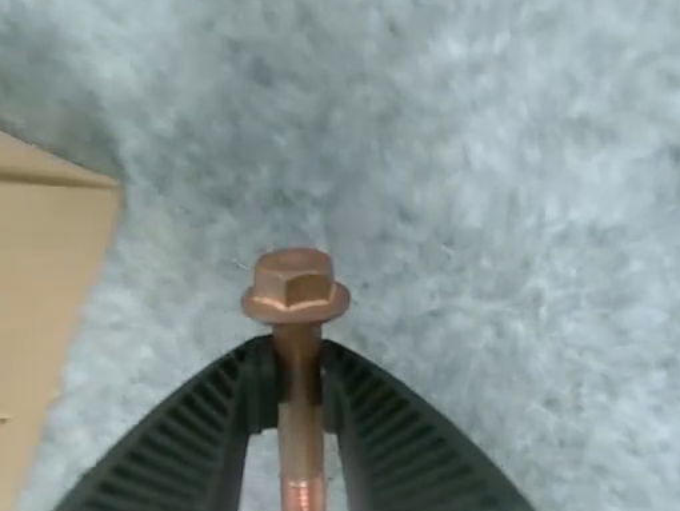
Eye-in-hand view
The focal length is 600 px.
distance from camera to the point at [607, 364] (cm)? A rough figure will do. Roughly 16 centimeters.
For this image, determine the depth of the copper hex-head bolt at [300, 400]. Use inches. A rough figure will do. The copper hex-head bolt at [300, 400] sits about 5 inches away.
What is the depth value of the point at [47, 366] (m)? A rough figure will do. Approximately 0.17 meters.
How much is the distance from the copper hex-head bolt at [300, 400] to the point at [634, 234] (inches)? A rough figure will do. About 4 inches apart.
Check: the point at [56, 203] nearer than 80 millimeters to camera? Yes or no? no
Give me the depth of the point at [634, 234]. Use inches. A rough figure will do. Around 6 inches.
